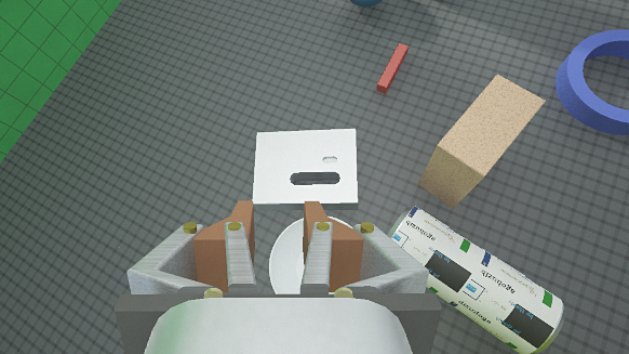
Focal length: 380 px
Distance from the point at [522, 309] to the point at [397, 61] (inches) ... 10 inches
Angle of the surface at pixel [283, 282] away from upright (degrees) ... 39°
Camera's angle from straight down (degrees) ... 19°
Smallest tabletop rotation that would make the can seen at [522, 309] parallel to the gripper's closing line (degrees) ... 38°
